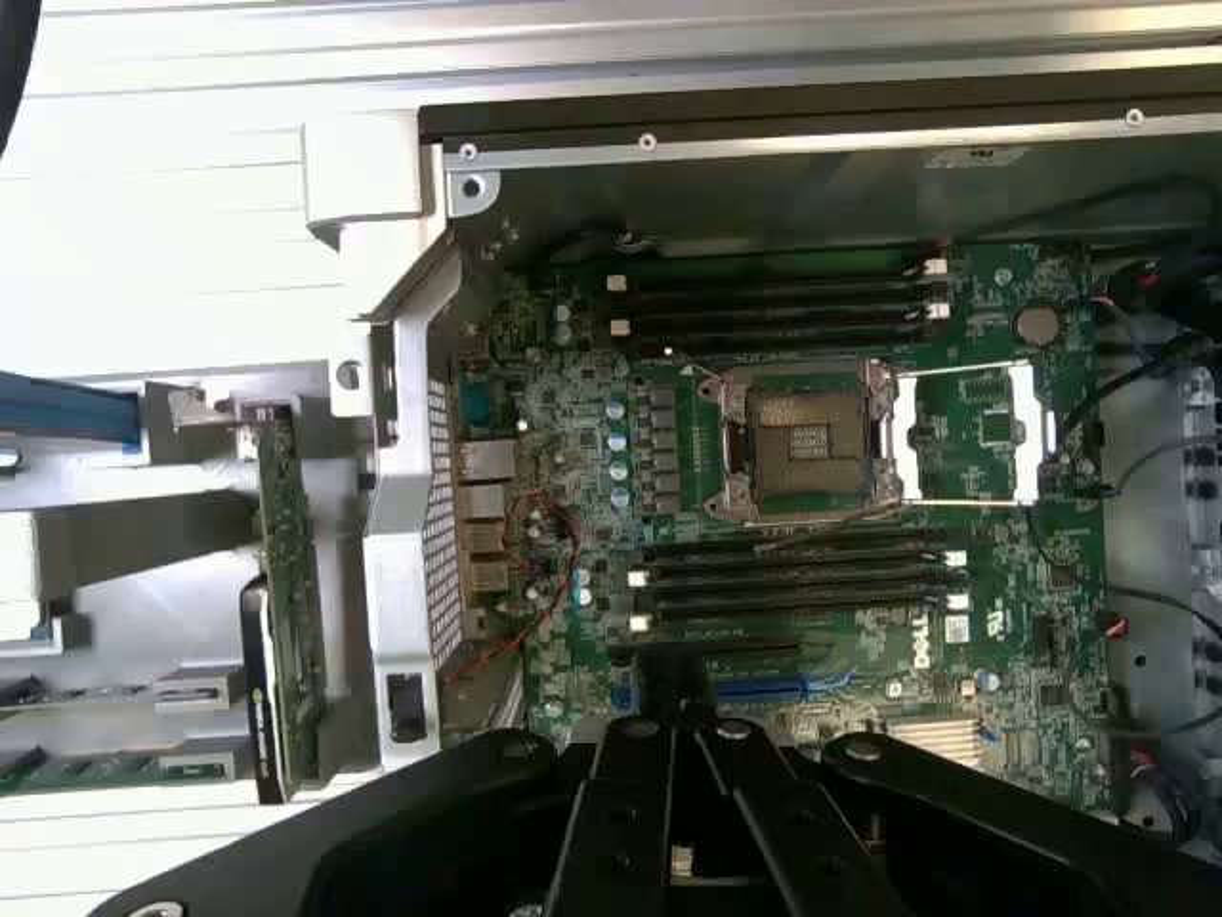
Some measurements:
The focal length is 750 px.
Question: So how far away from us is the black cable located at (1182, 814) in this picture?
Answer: Roughly 358 mm from the viewpoint.

